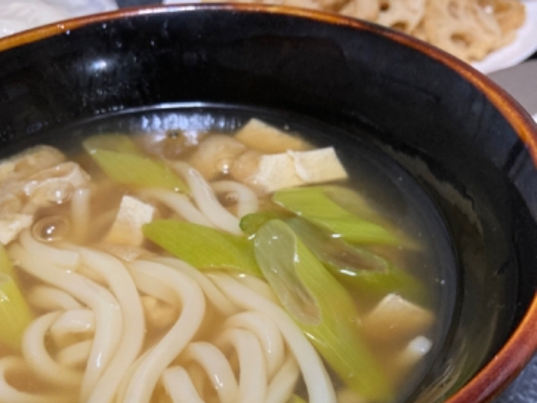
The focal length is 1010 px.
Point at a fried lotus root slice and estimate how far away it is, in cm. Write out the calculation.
Pixel: (460, 25)
Edge pixels: (428, 3), (497, 48)
Apparent span = sqrt((497 - 428)**2 + (48 - 3)**2) = 82 px
Actual span ~ 4.3 cm
Distance = focal length * actual span / apparent span = 1010 * 4.3 / 82 = 53.0 cm
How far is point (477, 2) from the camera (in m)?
0.541
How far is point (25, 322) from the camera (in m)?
0.393
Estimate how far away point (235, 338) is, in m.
0.386
